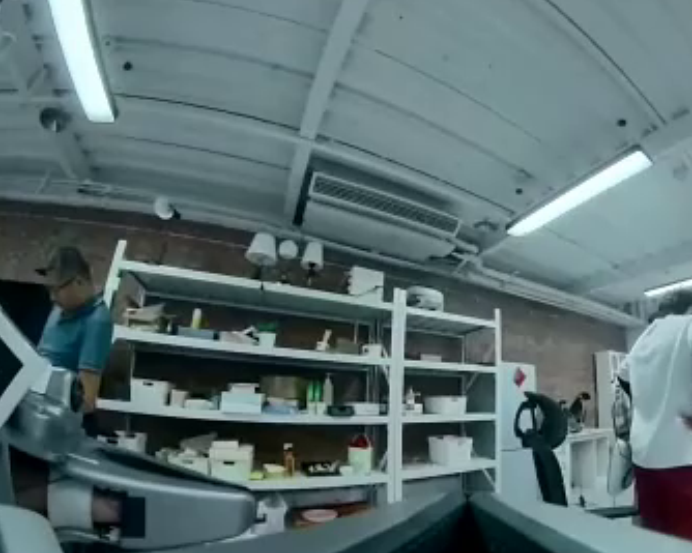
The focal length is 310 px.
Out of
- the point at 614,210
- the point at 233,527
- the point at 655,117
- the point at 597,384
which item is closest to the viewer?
the point at 233,527

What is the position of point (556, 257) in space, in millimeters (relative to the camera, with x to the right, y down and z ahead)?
(2415, -317, 3122)

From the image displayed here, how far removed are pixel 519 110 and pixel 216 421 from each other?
3032 mm

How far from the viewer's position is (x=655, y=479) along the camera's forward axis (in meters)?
0.586

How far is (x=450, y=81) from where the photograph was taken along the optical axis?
1.674 m

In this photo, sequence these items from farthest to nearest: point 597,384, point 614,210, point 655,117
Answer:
point 597,384, point 614,210, point 655,117

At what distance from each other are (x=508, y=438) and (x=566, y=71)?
2802mm

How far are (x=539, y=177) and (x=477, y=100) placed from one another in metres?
0.867

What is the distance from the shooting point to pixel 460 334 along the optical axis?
3.072 m

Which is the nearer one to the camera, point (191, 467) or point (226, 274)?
point (191, 467)

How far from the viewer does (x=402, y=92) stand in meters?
1.832

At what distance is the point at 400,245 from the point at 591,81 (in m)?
2.012

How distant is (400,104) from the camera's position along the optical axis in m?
1.921

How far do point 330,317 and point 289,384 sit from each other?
757 millimetres

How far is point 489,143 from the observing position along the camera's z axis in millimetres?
2005

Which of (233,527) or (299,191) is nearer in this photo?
(233,527)

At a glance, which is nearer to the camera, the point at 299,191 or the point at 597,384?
the point at 299,191

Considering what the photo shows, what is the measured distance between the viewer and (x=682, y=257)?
6.843 feet

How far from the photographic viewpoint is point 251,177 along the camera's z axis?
283.1 centimetres

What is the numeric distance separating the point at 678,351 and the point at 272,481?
7.463 ft

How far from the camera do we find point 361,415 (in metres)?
2.086

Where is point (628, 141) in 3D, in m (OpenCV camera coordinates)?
(1.784, -1.056, 1.507)

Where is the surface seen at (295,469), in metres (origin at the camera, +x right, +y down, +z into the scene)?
(-0.448, 1.335, 2.065)
